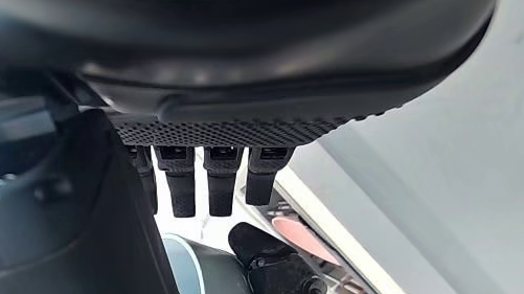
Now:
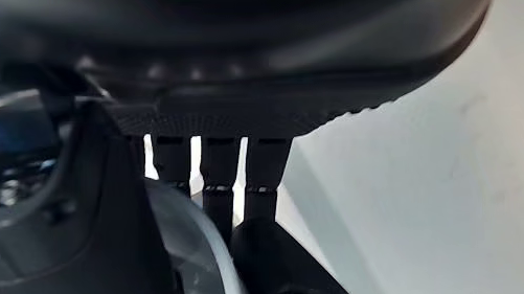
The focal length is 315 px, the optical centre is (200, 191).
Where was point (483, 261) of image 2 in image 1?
out of view
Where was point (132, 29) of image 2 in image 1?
on the gripper
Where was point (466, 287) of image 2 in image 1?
out of view
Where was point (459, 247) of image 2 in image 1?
out of view
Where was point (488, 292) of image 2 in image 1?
out of view
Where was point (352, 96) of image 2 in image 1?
on the gripper
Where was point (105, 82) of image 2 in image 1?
on the gripper
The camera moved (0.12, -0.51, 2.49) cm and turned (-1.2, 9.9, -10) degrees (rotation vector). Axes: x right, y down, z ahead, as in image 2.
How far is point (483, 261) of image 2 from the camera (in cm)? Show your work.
In image 1: out of view, so can't triangulate
Depth ≈ 36.3 cm
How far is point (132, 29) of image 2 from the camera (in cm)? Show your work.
In image 1: it moves with the camera, so can't triangulate
Depth ≈ 4.3 cm
